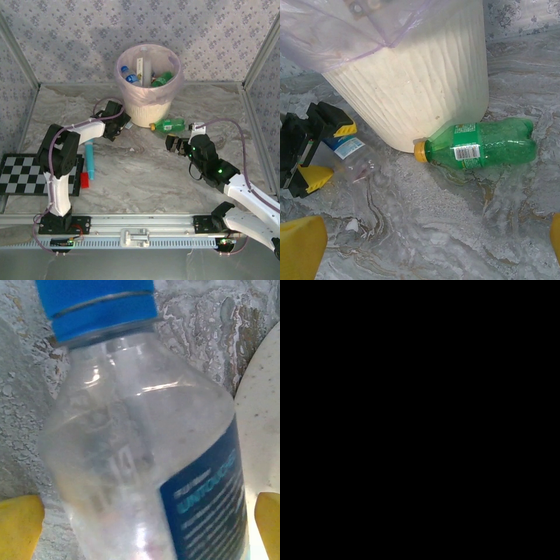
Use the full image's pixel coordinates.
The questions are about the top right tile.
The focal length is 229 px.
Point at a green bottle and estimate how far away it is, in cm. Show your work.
Position in the image: (481, 143)
Opposite edges: (414, 151), (533, 139)
Size in the image = sqrt((533 - 414)^2 + (151 - 139)^2) = 120 px
True size: about 15.5 cm
Distance from the camera = focal length * true size / size in the image = 229 * 15.5 / 120 = 29.6 cm
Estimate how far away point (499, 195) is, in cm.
29.2
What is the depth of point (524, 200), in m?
0.278
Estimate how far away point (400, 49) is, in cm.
21.1
